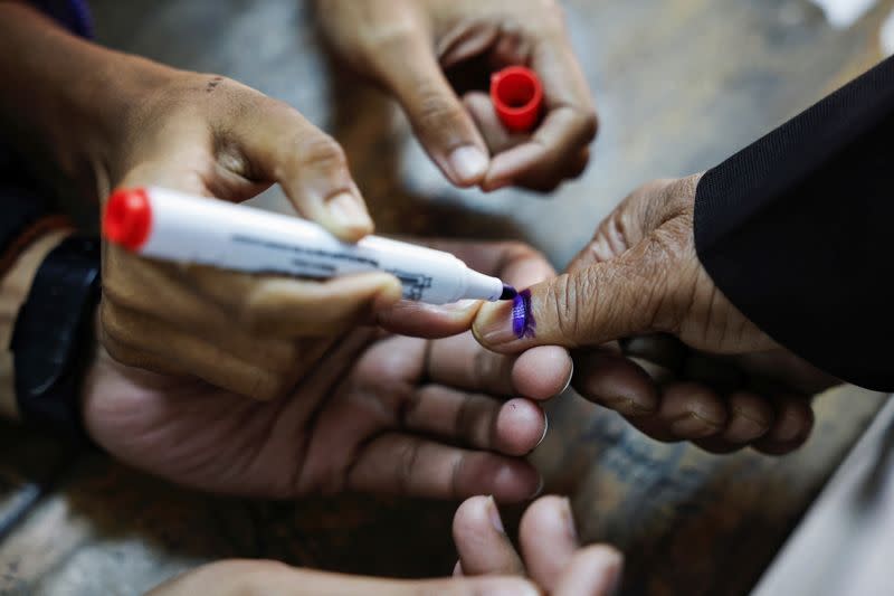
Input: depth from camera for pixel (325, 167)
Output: 25.3 cm
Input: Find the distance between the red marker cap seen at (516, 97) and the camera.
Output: 37.0 cm
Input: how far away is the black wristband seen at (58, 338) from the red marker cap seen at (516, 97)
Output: 18.6 cm
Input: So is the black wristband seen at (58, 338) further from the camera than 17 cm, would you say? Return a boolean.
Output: True
